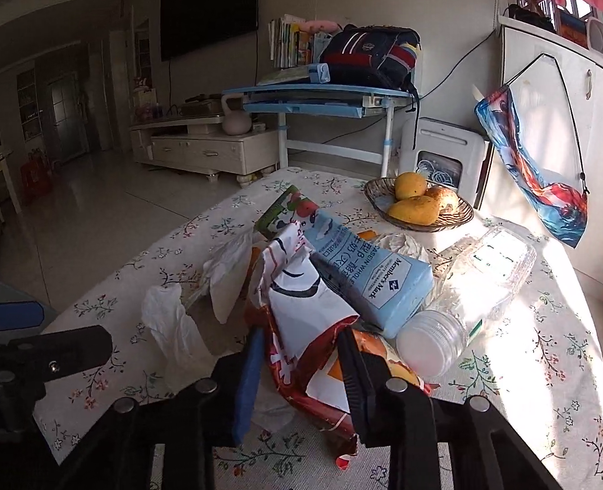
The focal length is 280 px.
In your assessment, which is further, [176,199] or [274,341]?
[176,199]

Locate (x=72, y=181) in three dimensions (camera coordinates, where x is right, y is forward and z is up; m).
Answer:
(-2.885, 2.549, 0.873)

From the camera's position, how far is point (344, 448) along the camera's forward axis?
0.436ft

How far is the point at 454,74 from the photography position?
97.2 centimetres

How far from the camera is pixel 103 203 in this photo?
1729 millimetres

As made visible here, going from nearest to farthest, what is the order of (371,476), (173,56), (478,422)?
(478,422) → (371,476) → (173,56)

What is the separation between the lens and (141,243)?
119.2 cm

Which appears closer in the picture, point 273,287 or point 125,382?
point 273,287

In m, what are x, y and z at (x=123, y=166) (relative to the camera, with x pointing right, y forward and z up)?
(-2.005, 2.589, 0.931)

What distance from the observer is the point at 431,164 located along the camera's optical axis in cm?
108.3

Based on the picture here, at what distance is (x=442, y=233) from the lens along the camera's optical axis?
34.0cm

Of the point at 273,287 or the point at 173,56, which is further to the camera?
the point at 173,56

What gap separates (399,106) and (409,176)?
2.708ft

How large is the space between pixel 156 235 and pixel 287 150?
92.4cm

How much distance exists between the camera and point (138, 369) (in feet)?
0.586

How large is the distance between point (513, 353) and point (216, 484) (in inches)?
9.85

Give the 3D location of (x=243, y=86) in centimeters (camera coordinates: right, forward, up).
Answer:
(-41.1, 172.4, 114.4)

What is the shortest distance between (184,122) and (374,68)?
1438 millimetres

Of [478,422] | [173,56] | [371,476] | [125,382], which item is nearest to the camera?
[478,422]

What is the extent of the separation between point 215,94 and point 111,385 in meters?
2.225

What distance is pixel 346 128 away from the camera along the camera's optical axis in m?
1.432

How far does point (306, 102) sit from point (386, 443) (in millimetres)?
1165

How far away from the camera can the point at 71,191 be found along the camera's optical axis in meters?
2.180
